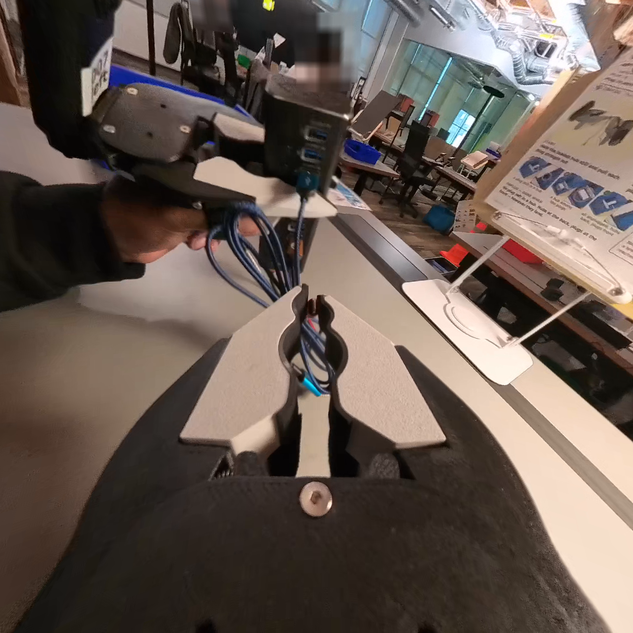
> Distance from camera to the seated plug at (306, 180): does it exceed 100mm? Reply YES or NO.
YES
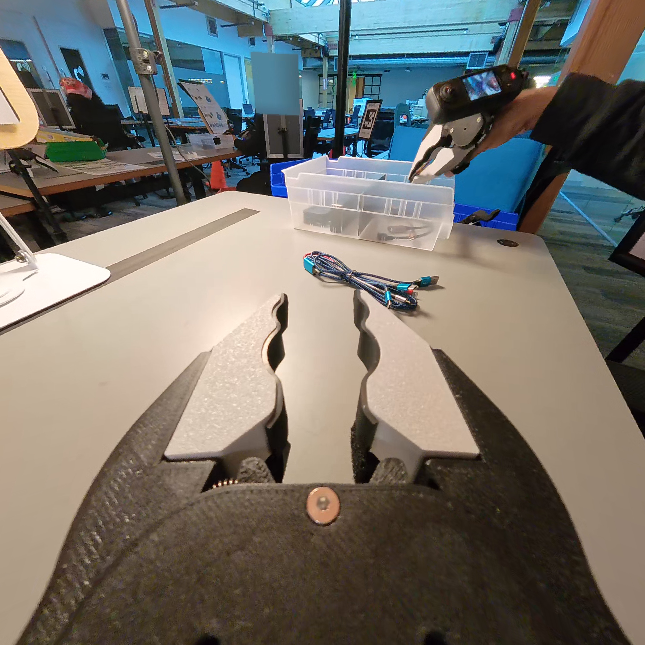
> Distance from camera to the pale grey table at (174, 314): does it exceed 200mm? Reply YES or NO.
YES
